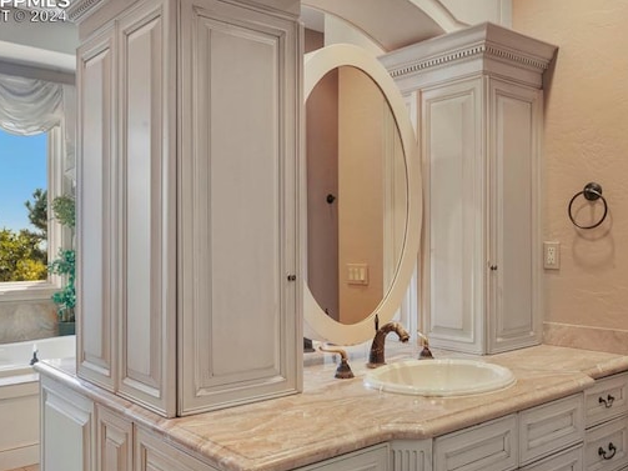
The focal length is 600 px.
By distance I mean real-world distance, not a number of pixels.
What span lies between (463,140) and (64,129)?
3.34 metres

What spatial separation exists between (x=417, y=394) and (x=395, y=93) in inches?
49.6

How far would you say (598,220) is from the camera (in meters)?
2.49

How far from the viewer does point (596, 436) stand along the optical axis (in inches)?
86.3

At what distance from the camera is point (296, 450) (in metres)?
1.31

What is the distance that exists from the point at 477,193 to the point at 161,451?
1575mm

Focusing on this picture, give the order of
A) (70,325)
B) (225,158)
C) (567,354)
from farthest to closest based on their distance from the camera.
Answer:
(70,325)
(567,354)
(225,158)

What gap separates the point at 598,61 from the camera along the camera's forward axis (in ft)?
8.19

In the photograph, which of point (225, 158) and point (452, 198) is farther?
point (452, 198)

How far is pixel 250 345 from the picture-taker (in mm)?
1662

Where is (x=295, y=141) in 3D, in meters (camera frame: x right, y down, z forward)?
(-0.06, -0.28, 1.78)

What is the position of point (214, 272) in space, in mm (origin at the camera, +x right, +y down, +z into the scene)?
(-267, 100, 1602)

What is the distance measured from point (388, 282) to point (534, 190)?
80 cm

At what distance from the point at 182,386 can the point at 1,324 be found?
340cm

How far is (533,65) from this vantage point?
2620 millimetres

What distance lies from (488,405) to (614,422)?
0.92 meters

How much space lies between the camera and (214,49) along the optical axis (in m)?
1.62

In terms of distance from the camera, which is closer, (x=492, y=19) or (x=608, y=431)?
(x=608, y=431)

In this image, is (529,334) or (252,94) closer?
(252,94)

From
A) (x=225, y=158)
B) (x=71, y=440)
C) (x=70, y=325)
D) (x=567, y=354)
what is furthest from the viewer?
(x=70, y=325)

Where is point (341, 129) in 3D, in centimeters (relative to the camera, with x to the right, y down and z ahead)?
(11, -41, 232)

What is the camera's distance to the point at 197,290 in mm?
1570

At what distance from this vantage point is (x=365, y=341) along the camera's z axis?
2.30 m
